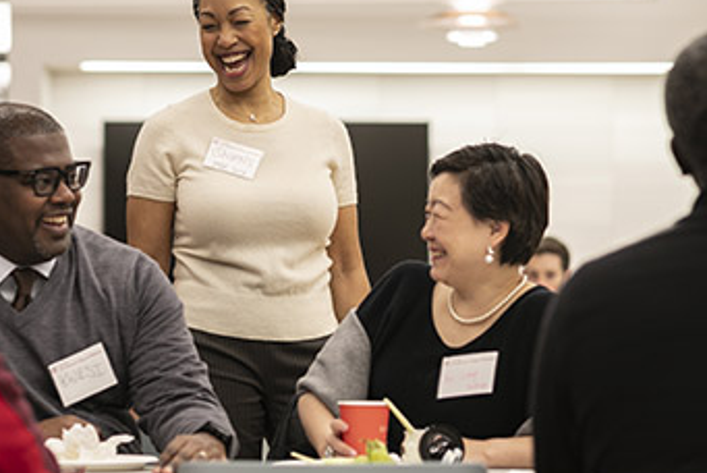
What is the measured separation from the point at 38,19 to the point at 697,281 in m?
8.04

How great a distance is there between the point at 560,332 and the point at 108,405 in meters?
1.48

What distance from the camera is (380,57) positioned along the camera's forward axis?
9.65 m

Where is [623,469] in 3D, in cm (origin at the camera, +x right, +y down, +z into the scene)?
(34, 29, 210)

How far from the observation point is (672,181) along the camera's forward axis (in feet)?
32.7

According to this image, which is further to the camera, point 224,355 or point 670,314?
point 224,355

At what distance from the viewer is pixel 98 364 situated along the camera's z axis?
331 centimetres

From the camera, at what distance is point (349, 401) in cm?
336

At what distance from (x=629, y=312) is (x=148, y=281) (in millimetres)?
1518

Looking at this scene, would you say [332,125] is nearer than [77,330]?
No

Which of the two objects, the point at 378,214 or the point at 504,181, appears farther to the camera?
the point at 378,214

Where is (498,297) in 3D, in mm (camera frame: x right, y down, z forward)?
(294, 124, 3383)

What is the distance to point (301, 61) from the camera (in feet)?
31.7

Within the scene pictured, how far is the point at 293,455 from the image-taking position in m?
3.17

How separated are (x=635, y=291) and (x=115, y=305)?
1533mm

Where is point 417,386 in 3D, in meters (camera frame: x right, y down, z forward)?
(0.13, 0.30, 3.32)

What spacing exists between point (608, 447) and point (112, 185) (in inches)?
306

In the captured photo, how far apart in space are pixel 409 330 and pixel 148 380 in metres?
0.54

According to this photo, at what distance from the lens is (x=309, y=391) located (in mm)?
3414

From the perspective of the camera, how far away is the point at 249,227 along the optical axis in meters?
3.90

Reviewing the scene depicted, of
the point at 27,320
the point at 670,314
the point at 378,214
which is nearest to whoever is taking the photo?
the point at 670,314

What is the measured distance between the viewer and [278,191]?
12.9ft

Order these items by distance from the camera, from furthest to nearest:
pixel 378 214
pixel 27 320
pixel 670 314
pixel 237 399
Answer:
pixel 378 214
pixel 237 399
pixel 27 320
pixel 670 314
